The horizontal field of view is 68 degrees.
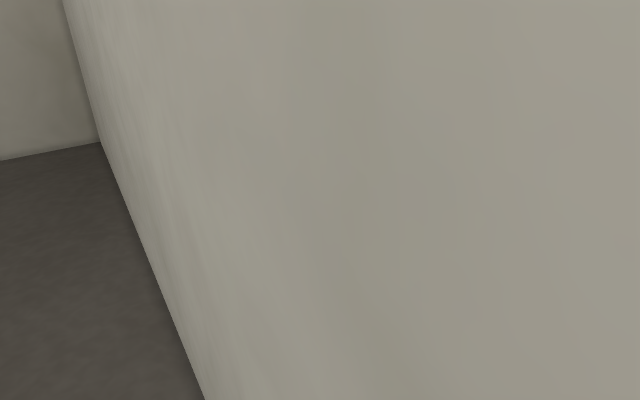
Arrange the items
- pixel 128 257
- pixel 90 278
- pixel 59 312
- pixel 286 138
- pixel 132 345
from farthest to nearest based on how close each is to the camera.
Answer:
pixel 128 257 > pixel 90 278 > pixel 59 312 > pixel 132 345 > pixel 286 138

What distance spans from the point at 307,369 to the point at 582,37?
27.5cm

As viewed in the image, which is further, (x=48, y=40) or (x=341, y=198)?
(x=48, y=40)

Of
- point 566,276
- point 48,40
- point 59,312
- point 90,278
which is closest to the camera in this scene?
point 566,276

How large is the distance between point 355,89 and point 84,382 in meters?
1.22

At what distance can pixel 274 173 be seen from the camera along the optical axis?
27.8cm

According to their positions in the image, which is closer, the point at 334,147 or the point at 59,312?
the point at 334,147

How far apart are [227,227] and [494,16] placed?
341 millimetres

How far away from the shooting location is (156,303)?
1.40 meters

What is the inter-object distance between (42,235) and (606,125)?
6.755 ft

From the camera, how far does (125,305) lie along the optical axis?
4.591ft

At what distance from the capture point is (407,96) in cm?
15.0

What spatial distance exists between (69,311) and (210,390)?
702 millimetres

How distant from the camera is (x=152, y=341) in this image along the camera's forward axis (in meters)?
1.25

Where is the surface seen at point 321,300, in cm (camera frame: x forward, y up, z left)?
(26.4, -5.5, -0.1)

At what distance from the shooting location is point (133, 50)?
0.66m

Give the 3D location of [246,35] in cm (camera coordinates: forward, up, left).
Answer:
(26.1, 9.0, 4.0)

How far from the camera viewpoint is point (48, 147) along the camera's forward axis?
272.2 cm

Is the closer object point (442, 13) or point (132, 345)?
point (442, 13)

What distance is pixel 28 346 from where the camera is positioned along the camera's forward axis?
126.5cm

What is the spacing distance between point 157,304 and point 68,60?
1.85 meters

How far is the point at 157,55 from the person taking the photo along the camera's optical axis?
508 mm

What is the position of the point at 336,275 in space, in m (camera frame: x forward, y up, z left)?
(0.236, -0.037, -0.008)
